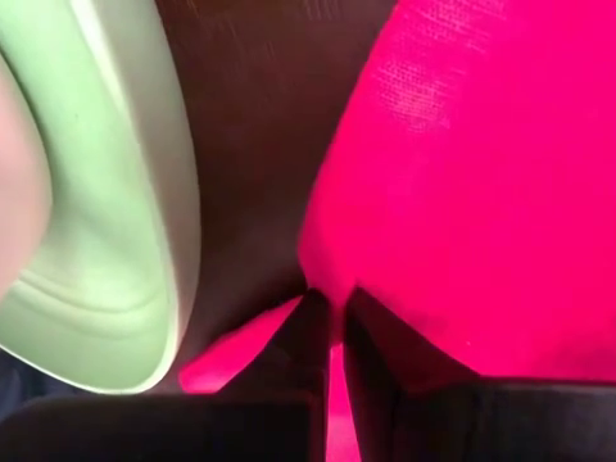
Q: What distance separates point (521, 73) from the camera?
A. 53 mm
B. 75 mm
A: B
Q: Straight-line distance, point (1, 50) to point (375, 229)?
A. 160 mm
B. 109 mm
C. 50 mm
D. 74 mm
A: B
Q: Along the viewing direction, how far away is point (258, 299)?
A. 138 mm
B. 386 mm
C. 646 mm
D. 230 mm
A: A
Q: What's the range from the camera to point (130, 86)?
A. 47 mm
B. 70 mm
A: B
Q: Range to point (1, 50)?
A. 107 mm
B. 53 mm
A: A
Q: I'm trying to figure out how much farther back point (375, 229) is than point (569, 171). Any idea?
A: 20 mm
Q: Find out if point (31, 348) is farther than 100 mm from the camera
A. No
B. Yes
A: B
